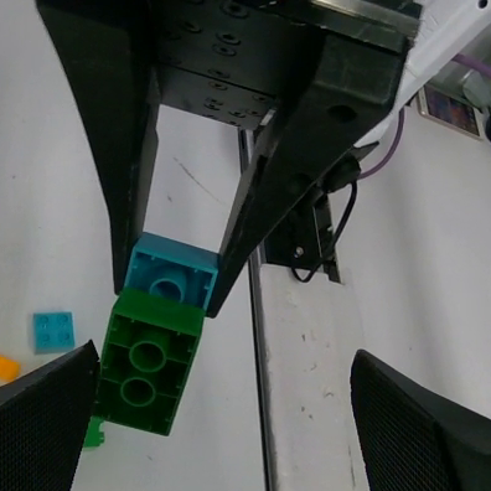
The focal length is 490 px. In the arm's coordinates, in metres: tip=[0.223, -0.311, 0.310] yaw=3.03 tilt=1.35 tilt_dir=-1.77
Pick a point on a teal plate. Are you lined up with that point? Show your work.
Teal plate: pixel (53, 330)
Where the gripper would land if it went straight down: (188, 385)
Error right in the picture ≈ -0.049 m
Error up in the picture ≈ 0.105 m
Picture right, in the arm's axes = (cos(yaw), sin(yaw)) = (cos(3.03), sin(3.03)) = (-0.994, 0.111)
Picture up, in the arm's axes = (-sin(yaw), cos(yaw)) = (-0.111, -0.994)
Move = error right · picture right + error up · picture up = -0.049 · (-0.994, 0.111) + 0.105 · (-0.111, -0.994) = (0.037, -0.110) m
Goal = tip + move = (0.223, -0.311) + (0.037, -0.110) = (0.260, -0.421) m
Distance to move = √(0.037² + (-0.110)²) = 0.116 m
Lined up (within 0.02 m)? 0.116 ≥ 0.02, so no
